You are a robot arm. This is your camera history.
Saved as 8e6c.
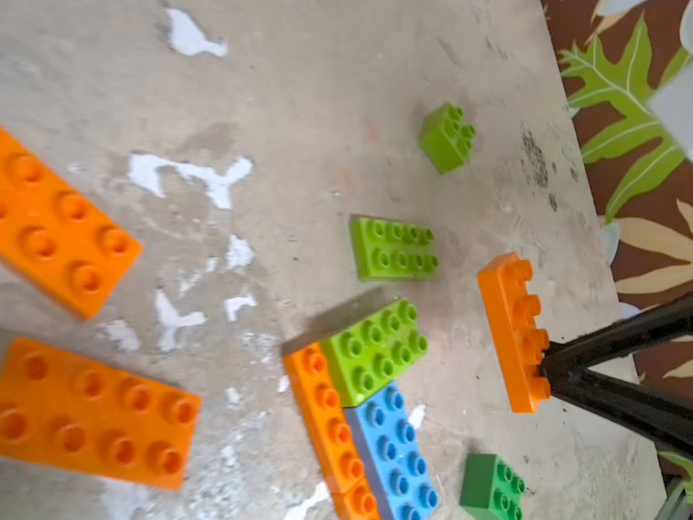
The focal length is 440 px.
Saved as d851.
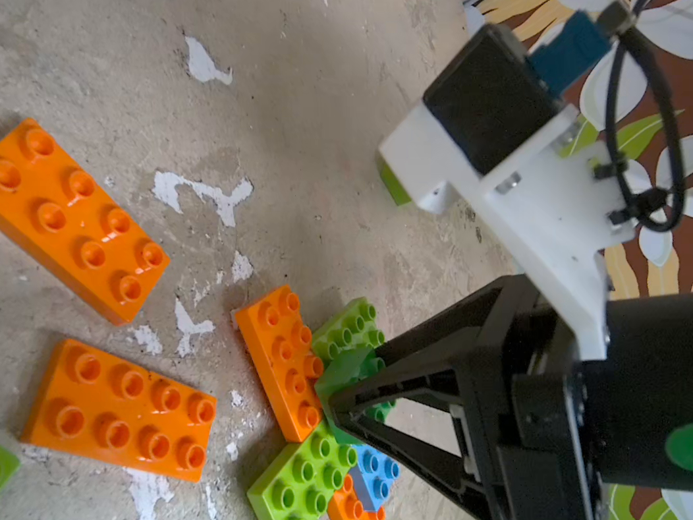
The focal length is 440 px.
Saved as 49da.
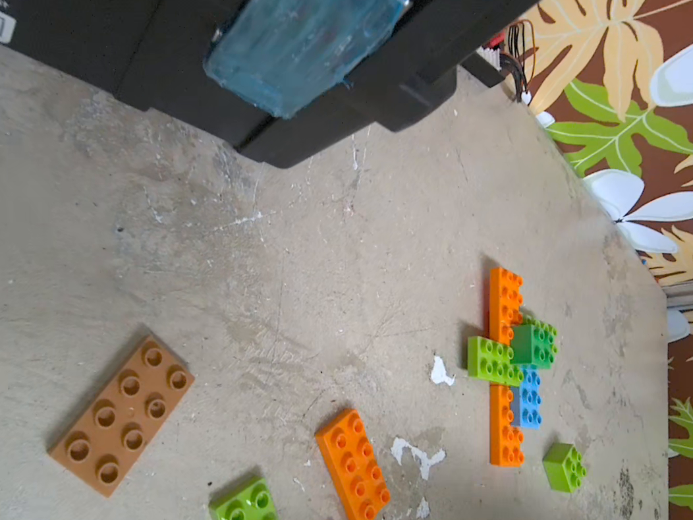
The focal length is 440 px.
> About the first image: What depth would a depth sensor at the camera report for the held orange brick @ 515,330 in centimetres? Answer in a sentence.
Looking through the camera, the held orange brick @ 515,330 is about 19.7cm away.
